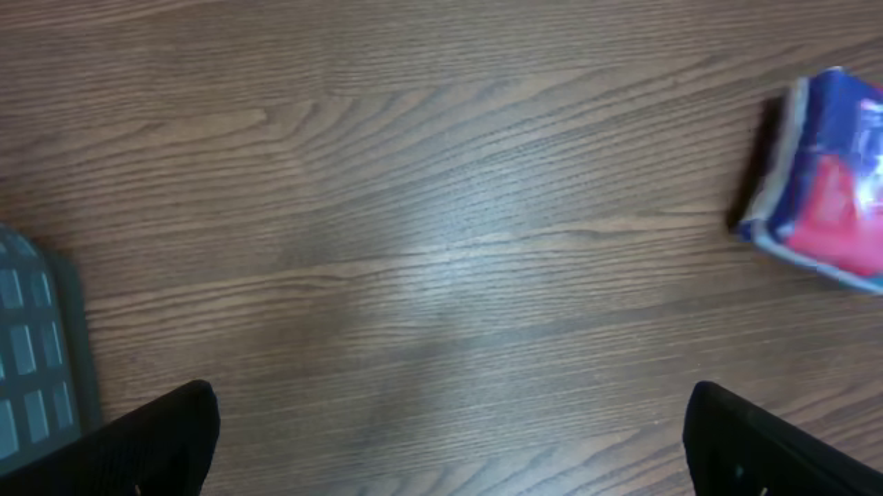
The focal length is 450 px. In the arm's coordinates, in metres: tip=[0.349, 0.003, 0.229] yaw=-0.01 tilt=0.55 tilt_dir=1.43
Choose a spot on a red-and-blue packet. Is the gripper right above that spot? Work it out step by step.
Red-and-blue packet: pixel (810, 221)
Spot straight below the gripper: (415, 322)
Offset right in the image: about 0.269 m
Offset up in the image: about 0.075 m
Image right, in the arm's axes = (cos(yaw), sin(yaw)) = (cos(-0.01), sin(-0.01)) = (1.000, -0.010)
Image up, in the arm's axes = (-sin(yaw), cos(yaw)) = (0.010, 1.000)
Move = offset right * image right + offset up * image up = 0.269 * (1.000, -0.010) + 0.075 * (0.010, 1.000) = (0.270, 0.072) m
Goal = tip + move = (0.349, 0.003) + (0.270, 0.072) = (0.619, 0.075) m
Distance to move = sqrt(0.270^2 + 0.072^2) = 0.279 m
Lined up (within 0.02 m)? 0.279 >= 0.02, so no
